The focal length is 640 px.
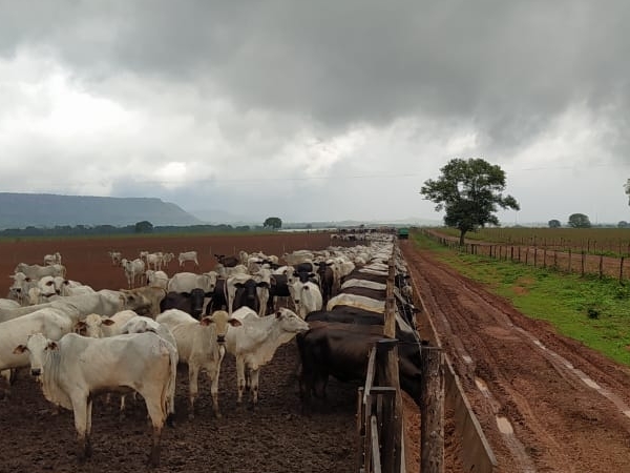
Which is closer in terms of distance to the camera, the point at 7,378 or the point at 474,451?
the point at 474,451

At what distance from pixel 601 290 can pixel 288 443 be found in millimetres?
19009

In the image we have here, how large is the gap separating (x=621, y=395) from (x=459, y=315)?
9.45m

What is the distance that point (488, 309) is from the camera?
20.9 m

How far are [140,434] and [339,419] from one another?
116 inches

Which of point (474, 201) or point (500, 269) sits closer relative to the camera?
point (500, 269)

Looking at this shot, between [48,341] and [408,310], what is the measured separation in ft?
26.6

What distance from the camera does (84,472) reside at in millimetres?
8542

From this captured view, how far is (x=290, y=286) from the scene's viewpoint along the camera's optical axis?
18.8m

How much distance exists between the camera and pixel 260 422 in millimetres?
10370

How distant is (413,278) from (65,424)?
2347 centimetres

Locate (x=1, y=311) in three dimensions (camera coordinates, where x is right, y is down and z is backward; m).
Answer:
(-5.91, 1.49, -13.71)

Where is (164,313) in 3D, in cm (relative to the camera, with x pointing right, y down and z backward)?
(-266, 145, -1246)

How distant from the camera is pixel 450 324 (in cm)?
1814

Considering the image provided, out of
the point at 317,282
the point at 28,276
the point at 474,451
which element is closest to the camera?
the point at 474,451

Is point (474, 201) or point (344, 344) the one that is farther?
point (474, 201)

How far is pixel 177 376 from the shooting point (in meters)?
13.2

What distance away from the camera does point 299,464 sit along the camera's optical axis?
848 centimetres

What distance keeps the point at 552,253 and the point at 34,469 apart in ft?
146

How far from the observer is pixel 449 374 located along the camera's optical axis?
8287 millimetres

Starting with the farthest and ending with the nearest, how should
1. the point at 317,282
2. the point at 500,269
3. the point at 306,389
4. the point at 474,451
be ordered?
the point at 500,269 > the point at 317,282 > the point at 306,389 > the point at 474,451

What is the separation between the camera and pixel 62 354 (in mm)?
9476

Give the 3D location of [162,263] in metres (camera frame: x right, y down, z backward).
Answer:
(-7.88, 1.52, -36.53)
